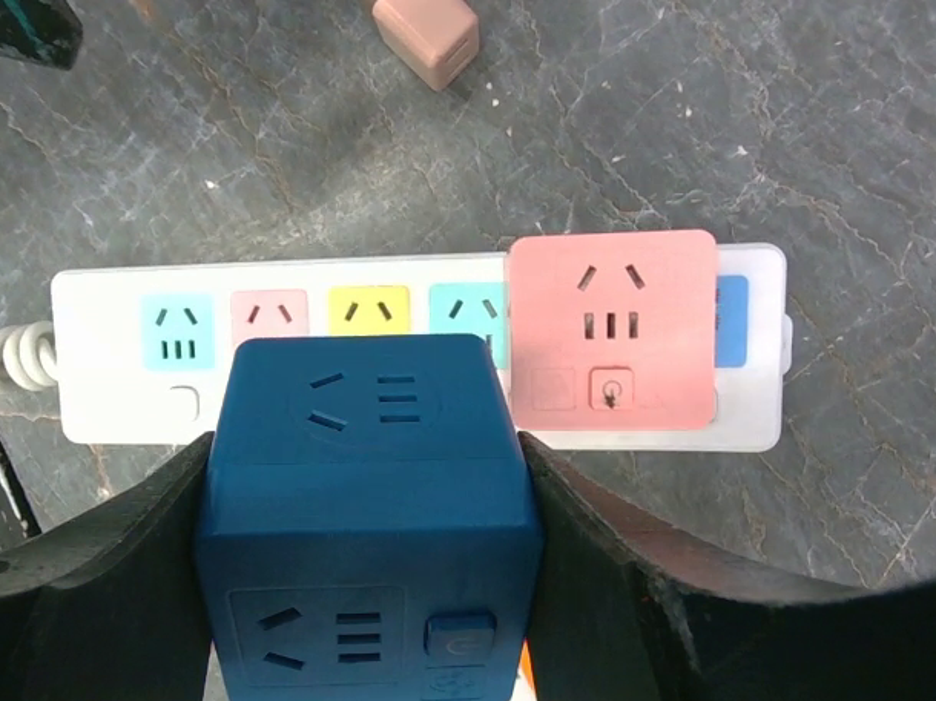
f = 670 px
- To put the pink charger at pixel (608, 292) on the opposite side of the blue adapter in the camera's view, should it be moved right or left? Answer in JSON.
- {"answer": "left"}
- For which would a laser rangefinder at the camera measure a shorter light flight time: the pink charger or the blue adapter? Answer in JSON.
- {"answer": "the blue adapter"}
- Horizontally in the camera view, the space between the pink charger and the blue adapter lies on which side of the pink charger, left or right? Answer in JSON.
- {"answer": "left"}
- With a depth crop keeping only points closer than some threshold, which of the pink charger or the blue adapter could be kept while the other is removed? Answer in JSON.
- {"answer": "the blue adapter"}
